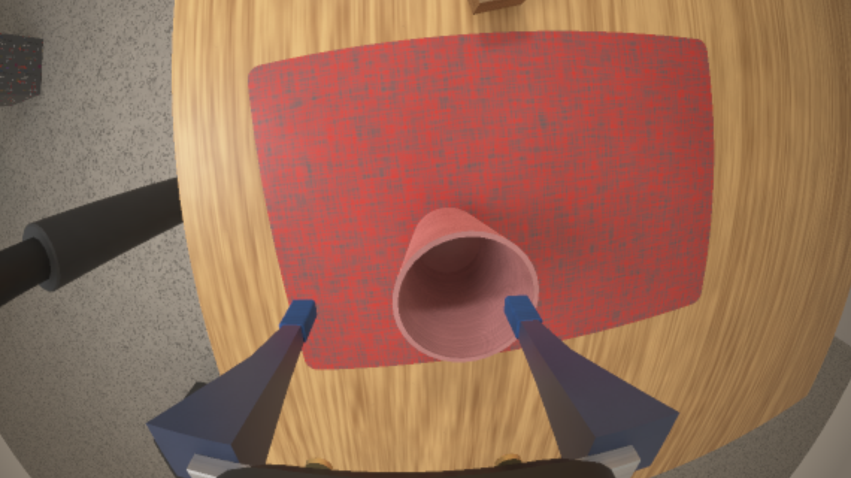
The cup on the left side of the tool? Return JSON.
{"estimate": false}

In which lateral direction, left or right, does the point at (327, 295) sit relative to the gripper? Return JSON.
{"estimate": "left"}

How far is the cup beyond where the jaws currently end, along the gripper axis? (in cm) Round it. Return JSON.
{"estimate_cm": 13}

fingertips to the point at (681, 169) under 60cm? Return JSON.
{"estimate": true}

